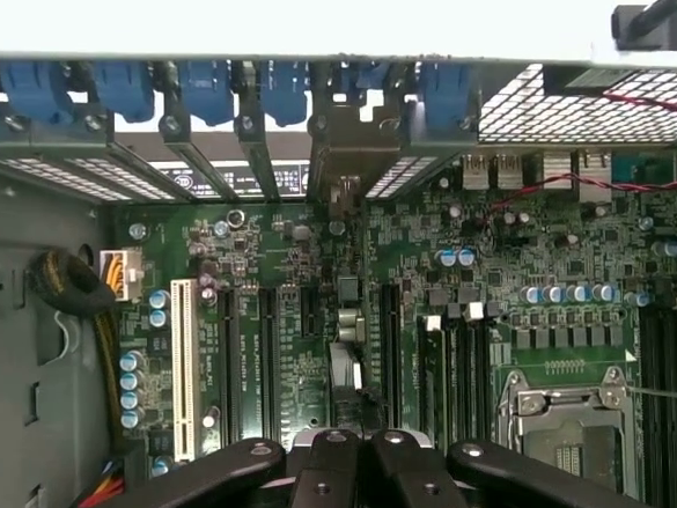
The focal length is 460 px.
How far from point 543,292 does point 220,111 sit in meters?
0.199

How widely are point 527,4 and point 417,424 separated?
20.1 centimetres

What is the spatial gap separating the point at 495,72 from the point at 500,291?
14.4 cm

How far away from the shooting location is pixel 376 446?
0.108m

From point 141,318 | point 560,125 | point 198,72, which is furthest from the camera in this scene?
point 141,318

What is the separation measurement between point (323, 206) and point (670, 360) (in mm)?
208

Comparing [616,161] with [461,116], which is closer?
[461,116]

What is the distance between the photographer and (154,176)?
171mm

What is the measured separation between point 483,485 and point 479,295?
6.19 inches

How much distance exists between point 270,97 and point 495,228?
16.6cm

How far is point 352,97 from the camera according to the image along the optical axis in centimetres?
12.7

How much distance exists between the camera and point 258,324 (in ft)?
0.762

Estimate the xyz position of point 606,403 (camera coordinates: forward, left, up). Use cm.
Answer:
(24.2, -14.4, -8.0)

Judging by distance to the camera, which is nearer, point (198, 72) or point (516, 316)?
point (198, 72)

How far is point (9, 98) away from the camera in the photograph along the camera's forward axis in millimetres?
109

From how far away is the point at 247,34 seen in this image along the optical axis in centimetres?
8.5

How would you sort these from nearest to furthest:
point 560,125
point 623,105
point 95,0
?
1. point 95,0
2. point 623,105
3. point 560,125

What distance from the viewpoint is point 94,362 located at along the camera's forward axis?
0.702 ft

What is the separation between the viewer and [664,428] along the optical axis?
24.8 centimetres

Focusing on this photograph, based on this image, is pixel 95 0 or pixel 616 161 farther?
pixel 616 161

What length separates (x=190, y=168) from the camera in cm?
16.2

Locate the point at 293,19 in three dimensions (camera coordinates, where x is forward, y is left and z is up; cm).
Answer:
(8.6, 0.9, 4.4)

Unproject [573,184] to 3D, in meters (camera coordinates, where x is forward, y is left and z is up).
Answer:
(0.222, -0.115, 0.034)
